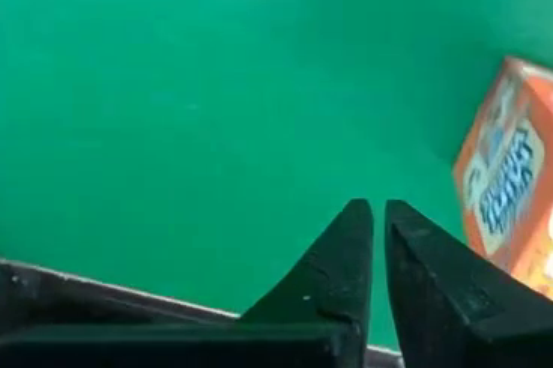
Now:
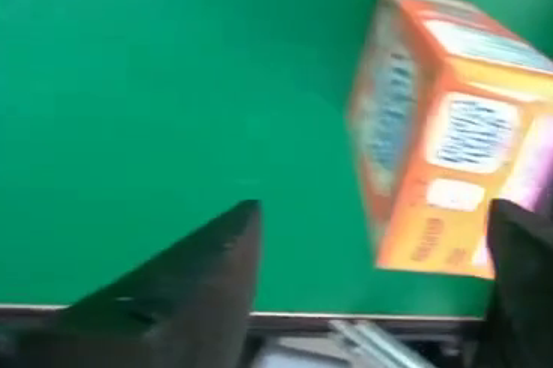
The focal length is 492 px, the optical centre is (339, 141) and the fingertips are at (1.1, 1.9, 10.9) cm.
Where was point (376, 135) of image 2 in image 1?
[489, 198]
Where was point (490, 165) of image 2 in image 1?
out of view
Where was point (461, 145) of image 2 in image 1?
out of view
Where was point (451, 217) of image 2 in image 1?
out of view
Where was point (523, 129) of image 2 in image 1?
out of view
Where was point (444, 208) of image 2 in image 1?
out of view
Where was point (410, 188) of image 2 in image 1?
[529, 256]
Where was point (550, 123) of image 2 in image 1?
out of view
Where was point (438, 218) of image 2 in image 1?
[548, 287]
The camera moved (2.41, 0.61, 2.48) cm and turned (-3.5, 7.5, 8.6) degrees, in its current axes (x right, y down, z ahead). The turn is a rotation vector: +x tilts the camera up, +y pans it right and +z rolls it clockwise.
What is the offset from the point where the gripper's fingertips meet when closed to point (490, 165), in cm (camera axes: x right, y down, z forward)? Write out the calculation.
Match in image 1: out of view, so can't triangulate
Depth by eye ≈ 14.3 cm
Right of the camera = (x − centre x) × depth ÷ focal length = (490 − 339) × 14.3 ÷ 492 = 4.4 cm
Down from the camera = (y − centre y) × depth ÷ focal length = (165 − 141) × 14.3 ÷ 492 = 0.7 cm
From the fingertips = (right, down, depth) − fingertips = (4.4, 0.7, 14.3) − (1.1, 1.9, 10.9) = (3.3, -1.2, 3.4) cm
Would the fingertips close on that exact spot? no
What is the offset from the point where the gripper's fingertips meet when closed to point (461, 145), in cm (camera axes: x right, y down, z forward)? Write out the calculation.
Match in image 1: out of view, so can't triangulate
Depth by eye ≈ 13.9 cm
Right of the camera = (x − centre x) × depth ÷ focal length = (461 − 339) × 13.9 ÷ 492 = 3.4 cm
Down from the camera = (y − centre y) × depth ÷ focal length = (145 − 141) × 13.9 ÷ 492 = 0.1 cm
From the fingertips = (right, down, depth) − fingertips = (3.4, 0.1, 13.9) − (1.1, 1.9, 10.9) = (2.3, -1.8, 3.0) cm
Would the fingertips close on that exact spot? no
